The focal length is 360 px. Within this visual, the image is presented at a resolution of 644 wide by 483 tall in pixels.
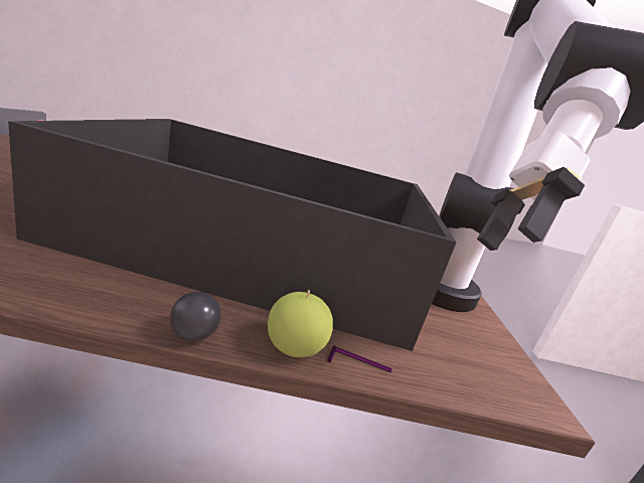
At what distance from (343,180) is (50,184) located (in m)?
0.54

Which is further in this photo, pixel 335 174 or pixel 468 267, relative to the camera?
pixel 335 174

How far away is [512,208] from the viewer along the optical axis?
1.345ft

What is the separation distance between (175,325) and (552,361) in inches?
101.88

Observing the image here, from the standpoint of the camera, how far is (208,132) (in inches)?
32.73

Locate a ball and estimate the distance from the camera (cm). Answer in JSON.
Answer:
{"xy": [195, 316], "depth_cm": 39.0}

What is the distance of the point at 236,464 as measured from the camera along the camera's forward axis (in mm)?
1187

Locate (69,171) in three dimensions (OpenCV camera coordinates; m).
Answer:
(-0.339, -0.094, 0.481)

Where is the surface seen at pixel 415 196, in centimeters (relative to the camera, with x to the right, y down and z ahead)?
(19.5, -9.4, 75.1)

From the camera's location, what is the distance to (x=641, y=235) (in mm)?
1970

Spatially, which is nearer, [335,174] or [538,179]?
[538,179]

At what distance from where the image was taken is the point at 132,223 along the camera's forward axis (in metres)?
0.49

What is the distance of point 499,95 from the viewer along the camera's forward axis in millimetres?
618

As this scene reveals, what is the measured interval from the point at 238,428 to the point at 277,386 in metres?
1.07

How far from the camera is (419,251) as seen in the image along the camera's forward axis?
1.493ft

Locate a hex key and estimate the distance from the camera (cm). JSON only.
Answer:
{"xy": [357, 357], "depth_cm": 45.7}

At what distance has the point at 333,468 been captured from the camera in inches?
49.41

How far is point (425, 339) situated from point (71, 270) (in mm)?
513
